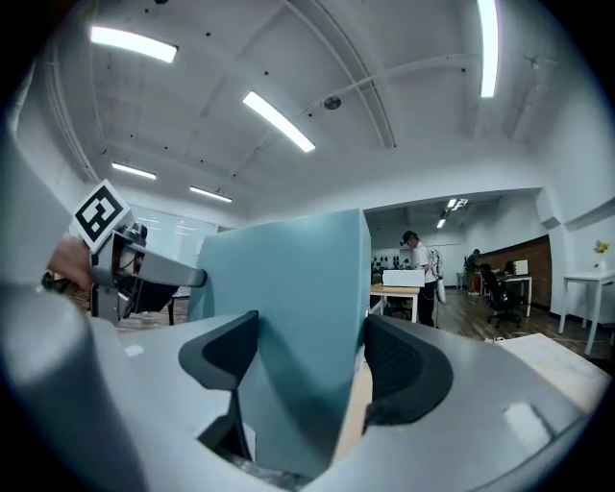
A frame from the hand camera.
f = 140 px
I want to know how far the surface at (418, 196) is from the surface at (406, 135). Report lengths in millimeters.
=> ~1226 millimeters
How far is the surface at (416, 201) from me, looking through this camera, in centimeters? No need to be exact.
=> Estimated at 204 centimeters.
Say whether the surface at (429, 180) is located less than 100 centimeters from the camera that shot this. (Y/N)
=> N
